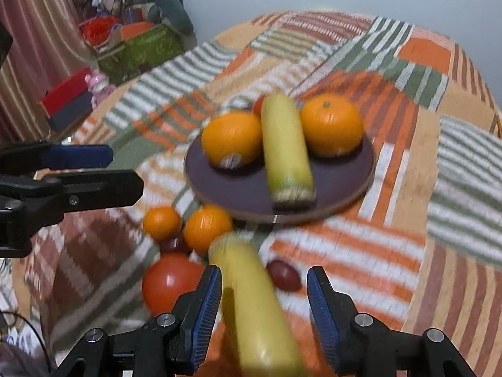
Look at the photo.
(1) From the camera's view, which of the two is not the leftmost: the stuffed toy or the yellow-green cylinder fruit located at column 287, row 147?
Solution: The yellow-green cylinder fruit.
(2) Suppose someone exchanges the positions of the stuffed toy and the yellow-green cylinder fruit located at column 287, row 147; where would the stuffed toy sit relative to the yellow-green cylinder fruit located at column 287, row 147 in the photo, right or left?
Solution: Right.
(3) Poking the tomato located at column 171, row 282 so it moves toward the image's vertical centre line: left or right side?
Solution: Left.
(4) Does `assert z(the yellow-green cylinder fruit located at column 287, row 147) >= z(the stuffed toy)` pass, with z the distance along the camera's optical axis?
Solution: No.
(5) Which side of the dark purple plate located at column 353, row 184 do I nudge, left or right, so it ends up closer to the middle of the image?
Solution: Right.
